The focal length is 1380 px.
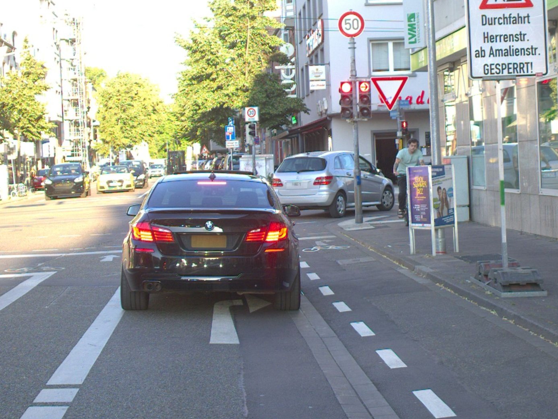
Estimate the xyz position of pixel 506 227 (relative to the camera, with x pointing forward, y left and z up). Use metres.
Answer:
(25.23, -4.17, -0.33)

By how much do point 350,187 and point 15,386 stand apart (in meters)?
23.9

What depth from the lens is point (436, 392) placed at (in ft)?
30.5

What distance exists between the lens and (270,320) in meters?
14.0

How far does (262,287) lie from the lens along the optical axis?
44.6 ft

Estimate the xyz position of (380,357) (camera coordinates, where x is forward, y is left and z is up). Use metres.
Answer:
(11.06, -0.82, -1.17)

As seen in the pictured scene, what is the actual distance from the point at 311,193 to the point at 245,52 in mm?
31026

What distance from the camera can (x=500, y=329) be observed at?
11.9 meters

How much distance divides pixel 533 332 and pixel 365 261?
922 cm

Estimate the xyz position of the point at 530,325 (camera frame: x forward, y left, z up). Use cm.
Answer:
(1180, -215, -99)

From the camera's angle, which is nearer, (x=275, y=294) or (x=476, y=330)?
(x=476, y=330)

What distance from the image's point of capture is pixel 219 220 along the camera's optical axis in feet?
44.7

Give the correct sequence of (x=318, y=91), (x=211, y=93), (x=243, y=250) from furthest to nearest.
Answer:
(x=318, y=91), (x=211, y=93), (x=243, y=250)

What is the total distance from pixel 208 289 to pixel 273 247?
0.76m

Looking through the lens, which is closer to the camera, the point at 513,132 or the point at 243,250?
the point at 243,250

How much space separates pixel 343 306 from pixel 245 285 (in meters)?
1.82

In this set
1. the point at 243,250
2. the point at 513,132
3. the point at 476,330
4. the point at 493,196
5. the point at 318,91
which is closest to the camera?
the point at 476,330

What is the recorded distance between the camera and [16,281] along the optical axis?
18.5m

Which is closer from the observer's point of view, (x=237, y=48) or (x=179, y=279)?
(x=179, y=279)

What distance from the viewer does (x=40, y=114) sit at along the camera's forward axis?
77.4m

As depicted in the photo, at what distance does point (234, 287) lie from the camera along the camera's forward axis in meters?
13.6

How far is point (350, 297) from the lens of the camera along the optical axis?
1587 centimetres

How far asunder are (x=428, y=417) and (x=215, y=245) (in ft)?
17.8
